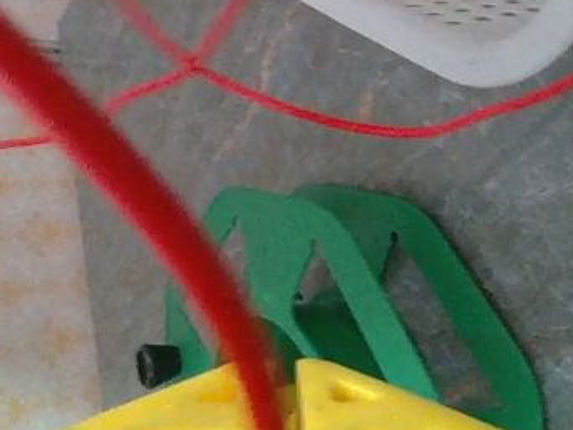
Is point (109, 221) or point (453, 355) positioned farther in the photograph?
point (109, 221)

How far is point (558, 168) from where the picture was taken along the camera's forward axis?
0.296 metres

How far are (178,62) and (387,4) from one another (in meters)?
0.388

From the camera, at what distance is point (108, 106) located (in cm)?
74.2

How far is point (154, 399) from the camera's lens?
0.265ft

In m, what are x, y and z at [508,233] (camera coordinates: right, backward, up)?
(0.108, -0.321, -0.009)

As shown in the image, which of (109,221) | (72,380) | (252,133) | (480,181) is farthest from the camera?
(72,380)

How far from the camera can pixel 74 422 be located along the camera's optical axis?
854mm

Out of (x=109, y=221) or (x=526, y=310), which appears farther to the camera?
(x=109, y=221)

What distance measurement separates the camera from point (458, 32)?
21.3 cm

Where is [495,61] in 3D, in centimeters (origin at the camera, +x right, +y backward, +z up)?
(6.3, -19.5, 4.7)

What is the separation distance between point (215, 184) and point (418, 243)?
0.785 feet

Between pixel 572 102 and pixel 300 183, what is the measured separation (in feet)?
0.676

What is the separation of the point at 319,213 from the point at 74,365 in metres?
0.644

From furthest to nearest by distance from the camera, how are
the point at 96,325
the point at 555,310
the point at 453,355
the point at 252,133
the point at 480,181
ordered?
the point at 96,325
the point at 252,133
the point at 453,355
the point at 480,181
the point at 555,310

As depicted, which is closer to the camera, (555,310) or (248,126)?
(555,310)

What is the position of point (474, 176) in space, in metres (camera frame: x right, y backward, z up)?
(0.096, -0.334, 0.020)

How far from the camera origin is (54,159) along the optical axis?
919 millimetres

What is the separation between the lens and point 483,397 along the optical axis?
0.342 metres

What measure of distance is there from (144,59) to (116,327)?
304mm

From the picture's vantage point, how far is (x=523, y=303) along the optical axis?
318mm

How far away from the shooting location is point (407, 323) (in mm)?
381

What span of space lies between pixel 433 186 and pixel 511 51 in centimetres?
17.2
